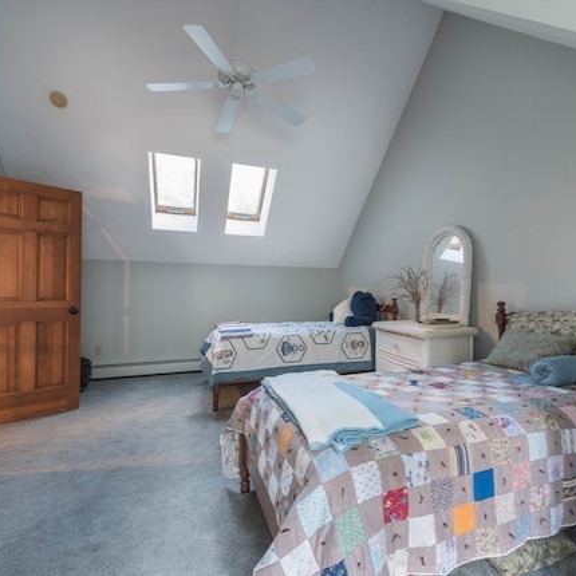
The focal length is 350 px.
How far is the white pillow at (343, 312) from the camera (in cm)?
426.0
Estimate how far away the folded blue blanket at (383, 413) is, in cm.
125.1
